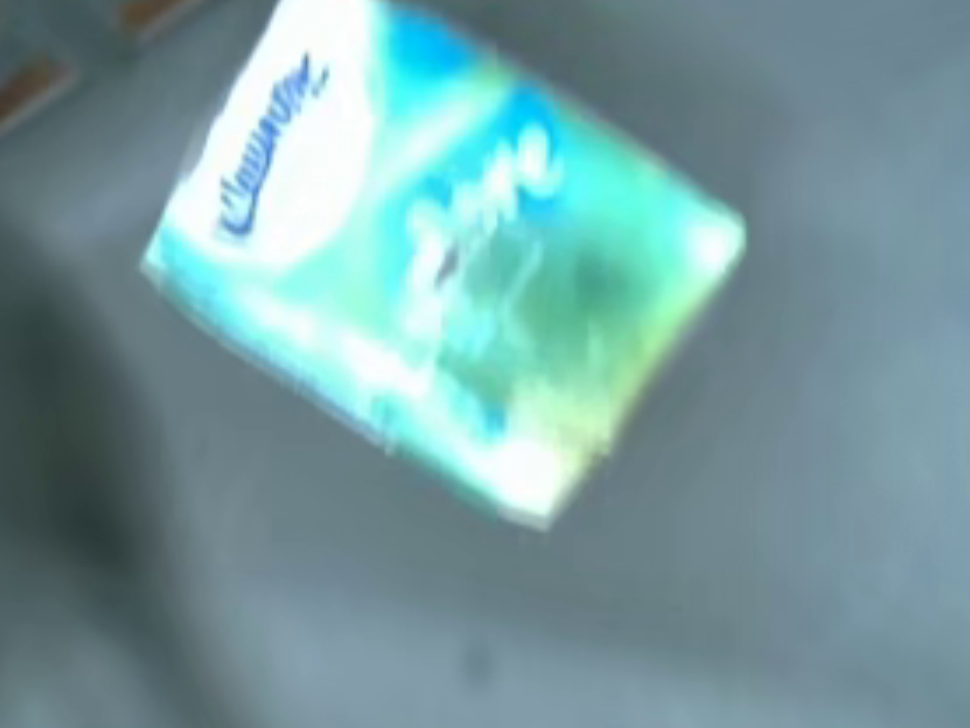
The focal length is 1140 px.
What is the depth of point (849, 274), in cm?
18.0
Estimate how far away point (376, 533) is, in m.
0.20
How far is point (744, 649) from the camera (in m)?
0.19
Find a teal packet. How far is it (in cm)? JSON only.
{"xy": [428, 239], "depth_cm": 16.4}
